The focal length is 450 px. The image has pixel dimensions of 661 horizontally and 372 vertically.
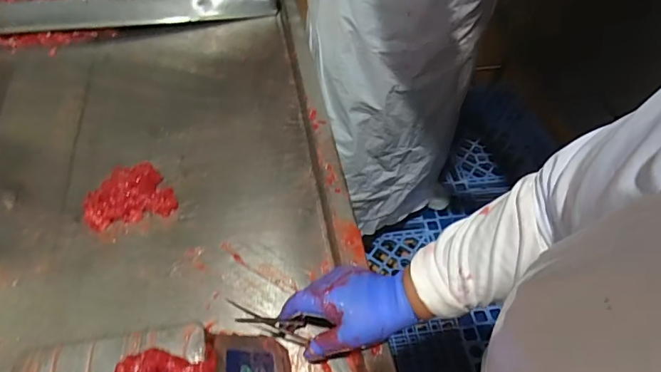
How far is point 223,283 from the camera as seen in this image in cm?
61.9

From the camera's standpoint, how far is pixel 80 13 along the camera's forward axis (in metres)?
0.954

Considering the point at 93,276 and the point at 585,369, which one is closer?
the point at 585,369

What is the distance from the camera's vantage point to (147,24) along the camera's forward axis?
93.8 cm

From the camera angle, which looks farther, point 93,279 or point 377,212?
point 377,212

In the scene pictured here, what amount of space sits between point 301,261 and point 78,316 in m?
0.305

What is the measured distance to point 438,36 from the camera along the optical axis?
2.646ft

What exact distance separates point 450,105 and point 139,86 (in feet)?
2.137

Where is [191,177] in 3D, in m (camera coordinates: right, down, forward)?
(-0.224, -0.014, 0.720)

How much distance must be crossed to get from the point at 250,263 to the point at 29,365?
0.275 meters

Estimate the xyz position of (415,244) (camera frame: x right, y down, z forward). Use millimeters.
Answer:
(259, 178, 1359)

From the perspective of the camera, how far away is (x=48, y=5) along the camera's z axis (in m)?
0.923

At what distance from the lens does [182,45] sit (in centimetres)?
91.1

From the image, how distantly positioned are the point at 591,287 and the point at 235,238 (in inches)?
20.18

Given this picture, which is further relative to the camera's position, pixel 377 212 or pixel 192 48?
pixel 377 212

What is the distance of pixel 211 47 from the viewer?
2.949ft

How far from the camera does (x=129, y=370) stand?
1.336 ft

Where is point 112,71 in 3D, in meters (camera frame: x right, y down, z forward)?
(-0.431, -0.225, 0.883)

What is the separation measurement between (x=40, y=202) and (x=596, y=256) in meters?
0.753

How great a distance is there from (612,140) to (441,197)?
105.2cm

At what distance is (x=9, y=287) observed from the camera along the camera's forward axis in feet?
2.019

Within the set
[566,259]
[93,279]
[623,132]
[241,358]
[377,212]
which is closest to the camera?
[566,259]

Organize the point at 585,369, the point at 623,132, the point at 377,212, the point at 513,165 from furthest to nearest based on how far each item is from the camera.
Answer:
the point at 513,165 → the point at 377,212 → the point at 623,132 → the point at 585,369
